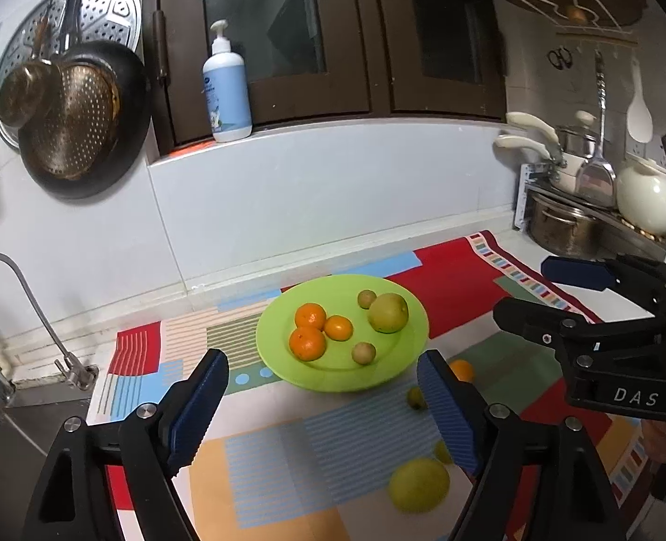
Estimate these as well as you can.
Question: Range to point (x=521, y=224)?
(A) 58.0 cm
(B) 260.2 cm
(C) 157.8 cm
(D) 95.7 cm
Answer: A

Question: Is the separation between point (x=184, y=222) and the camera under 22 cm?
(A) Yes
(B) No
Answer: B

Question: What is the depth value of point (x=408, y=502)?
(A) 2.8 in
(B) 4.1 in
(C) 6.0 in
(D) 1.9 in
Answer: C

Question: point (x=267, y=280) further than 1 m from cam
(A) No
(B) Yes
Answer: A

